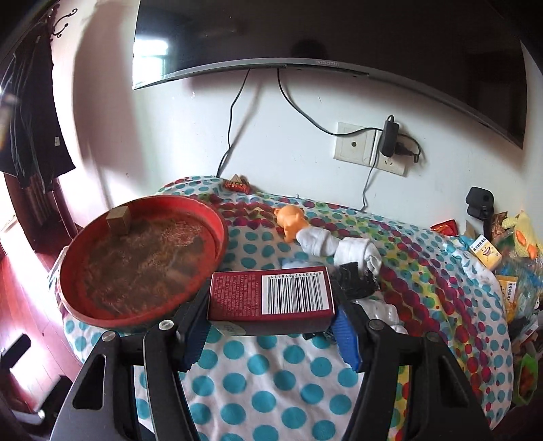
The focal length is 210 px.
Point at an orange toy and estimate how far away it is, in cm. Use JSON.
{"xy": [290, 221], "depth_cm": 36.3}
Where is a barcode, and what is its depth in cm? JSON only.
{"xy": [270, 297], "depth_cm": 9.6}
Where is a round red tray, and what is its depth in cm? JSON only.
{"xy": [143, 268], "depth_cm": 29.8}
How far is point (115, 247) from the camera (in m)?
0.332
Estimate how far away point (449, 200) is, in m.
0.385
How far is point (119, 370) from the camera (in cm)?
4.7
